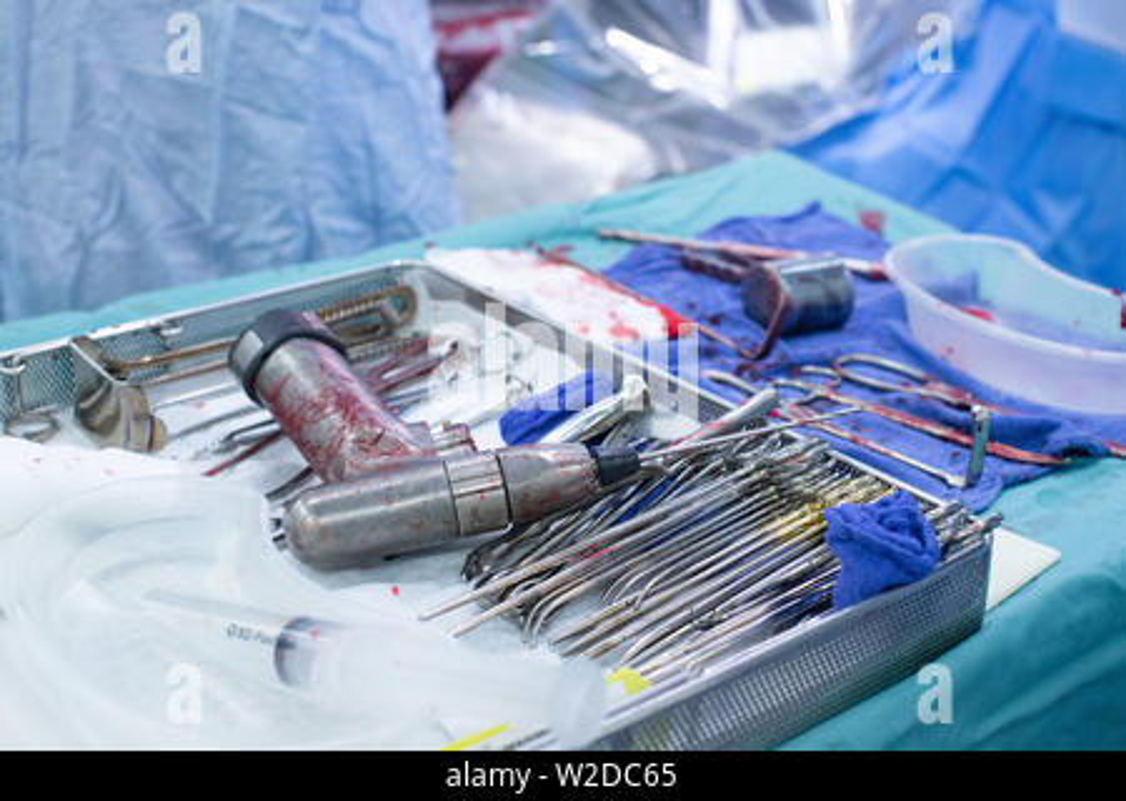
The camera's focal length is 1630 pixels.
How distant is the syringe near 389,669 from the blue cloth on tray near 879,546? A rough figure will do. 0.23 m.
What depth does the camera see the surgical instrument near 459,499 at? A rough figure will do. 0.83 m.
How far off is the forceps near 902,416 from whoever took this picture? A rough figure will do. 1.06 m.
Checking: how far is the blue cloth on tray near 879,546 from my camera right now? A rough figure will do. 0.77 m.
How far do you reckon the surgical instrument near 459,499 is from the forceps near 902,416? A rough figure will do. 0.35 m.
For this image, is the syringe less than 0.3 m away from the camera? No.
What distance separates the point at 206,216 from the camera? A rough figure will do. 1.42 m.
